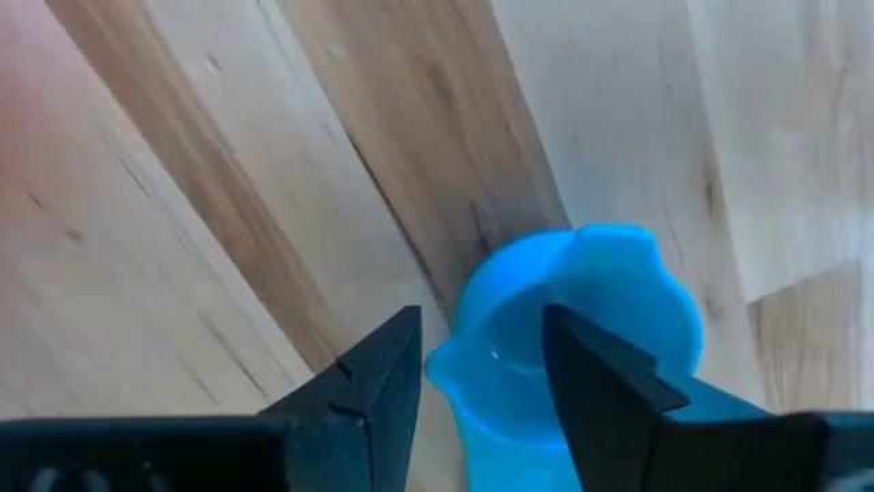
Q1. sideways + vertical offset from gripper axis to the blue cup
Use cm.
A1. 2.1 cm right and 1.8 cm up.

